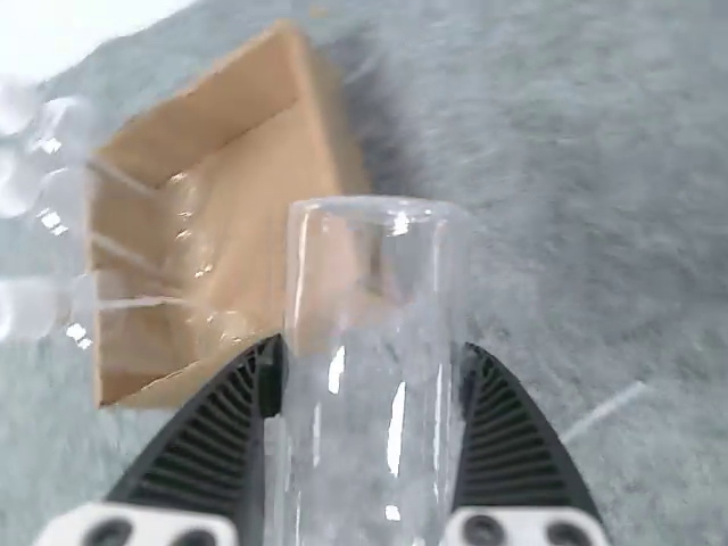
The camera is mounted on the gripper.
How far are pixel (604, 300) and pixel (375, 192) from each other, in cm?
It comes to 12cm.
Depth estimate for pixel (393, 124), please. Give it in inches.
Looks like 11in.
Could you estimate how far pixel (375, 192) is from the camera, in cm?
Maybe 27cm.
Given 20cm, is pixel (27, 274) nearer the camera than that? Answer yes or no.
No
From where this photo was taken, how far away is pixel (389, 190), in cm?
It's 27cm away.
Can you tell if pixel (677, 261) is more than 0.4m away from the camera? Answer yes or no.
No
